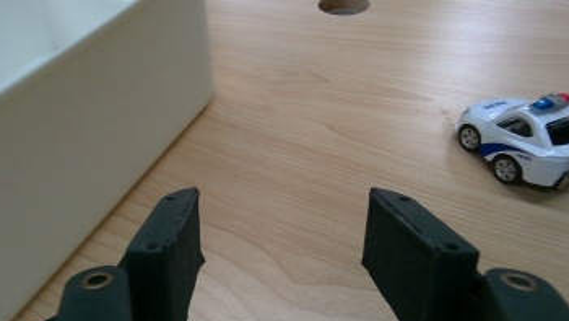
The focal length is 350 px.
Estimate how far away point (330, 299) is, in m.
0.157
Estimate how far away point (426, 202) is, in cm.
18.5
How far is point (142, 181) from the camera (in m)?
0.213
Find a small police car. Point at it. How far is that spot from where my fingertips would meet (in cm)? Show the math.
Where the fingertips would meet: at (280, 215), depth: about 11.2 cm
Small police car: at (532, 136), depth: about 17.1 cm
Forward = object depth - fingertip depth = 17.1 - 11.2 = 5.9 cm
Right of the fingertips: about 12.8 cm
Down from the fingertips: about -3.5 cm
Total distance = sqrt(forward^2 + right^2 + down^2) = sqrt(5.9^2 + 12.8^2 + (-3.5)^2) = 14.5 cm
